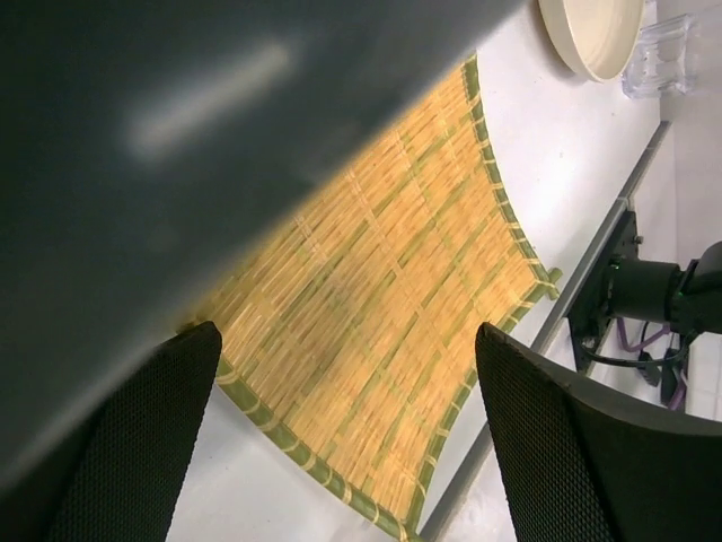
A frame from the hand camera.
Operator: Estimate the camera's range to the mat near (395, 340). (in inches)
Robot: 9.6
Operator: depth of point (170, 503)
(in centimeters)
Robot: 11.1
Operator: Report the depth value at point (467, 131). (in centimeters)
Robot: 26.2
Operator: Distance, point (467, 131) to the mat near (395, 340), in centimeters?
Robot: 13.0
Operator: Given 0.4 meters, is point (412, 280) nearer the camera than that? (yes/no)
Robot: Yes.
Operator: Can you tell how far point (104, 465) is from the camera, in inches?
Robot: 3.2
